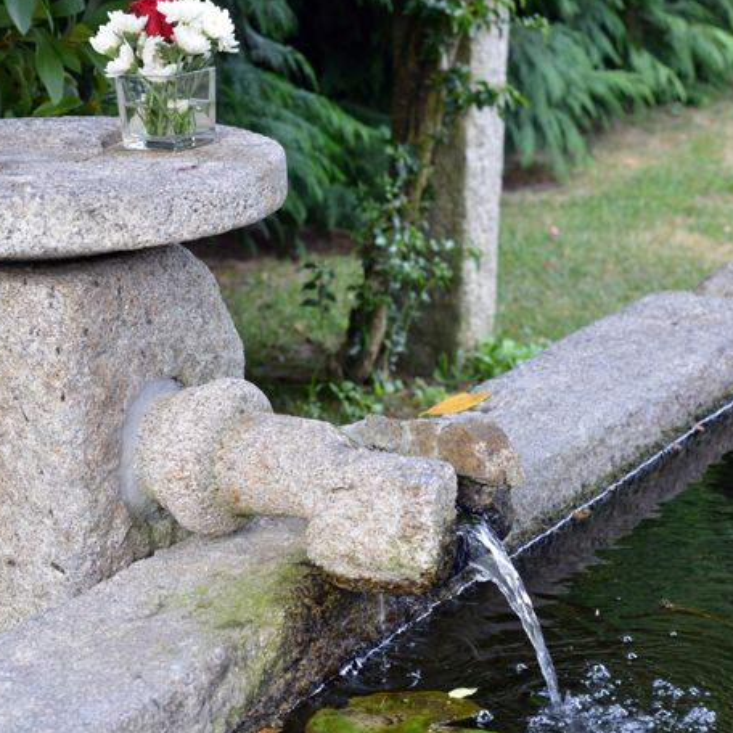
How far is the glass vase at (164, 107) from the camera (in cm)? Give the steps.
Edge pixels: (117, 107), (216, 107)
Real size ~ 19.9 cm
Size in pixels = 216 - 117 = 99 px
Focal length ~ 1560 px
Distance from the camera = focal length * real size / size in pixels = 1560 * 19.9 / 99 = 313.6 cm
